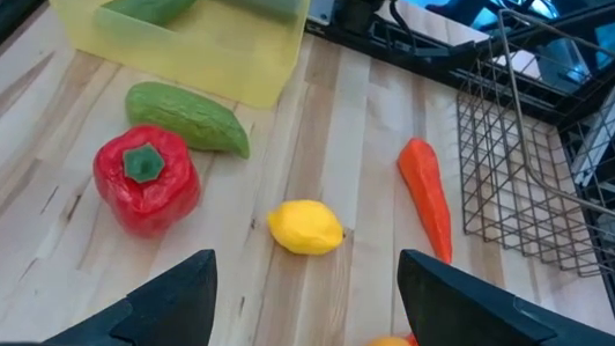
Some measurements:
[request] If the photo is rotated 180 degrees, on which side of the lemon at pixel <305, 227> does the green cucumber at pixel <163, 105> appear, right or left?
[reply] right
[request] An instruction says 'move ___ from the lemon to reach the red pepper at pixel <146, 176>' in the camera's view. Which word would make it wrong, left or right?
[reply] right
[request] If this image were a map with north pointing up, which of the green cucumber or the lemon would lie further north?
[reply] the green cucumber
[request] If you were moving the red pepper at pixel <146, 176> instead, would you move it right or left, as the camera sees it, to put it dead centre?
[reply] right
